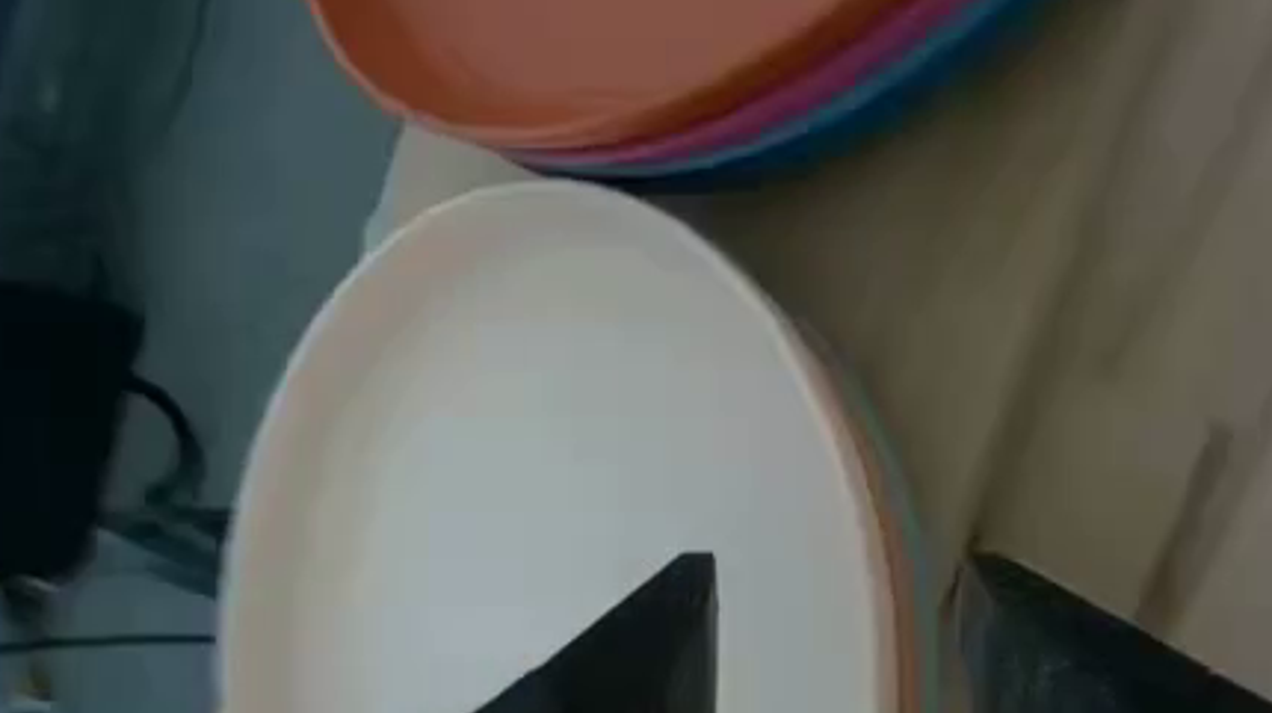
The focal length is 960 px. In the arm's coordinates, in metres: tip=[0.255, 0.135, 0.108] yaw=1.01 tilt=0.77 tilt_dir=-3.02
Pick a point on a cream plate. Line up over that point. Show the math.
Cream plate: at (525, 489)
Spot straight below the gripper: (1090, 625)
Gap right in the image ≈ -0.124 m
Gap up in the image ≈ 0.036 m
Image right, in the arm's axes = (cos(yaw), sin(yaw)) = (cos(1.01), sin(1.01)) = (0.532, 0.847)
Image up, in the arm's axes = (-sin(yaw), cos(yaw)) = (-0.847, 0.532)
Move = gap right · image right + gap up · image up = -0.124 · (0.532, 0.847) + 0.036 · (-0.847, 0.532) = (-0.096, -0.086) m
Target = tip + move = (0.255, 0.135) + (-0.096, -0.086) = (0.159, 0.049) m
Distance to move = √((-0.096)² + (-0.086)²) = 0.129 m
Lined up already (within 0.02 m)? 0.129 ≥ 0.02, so no
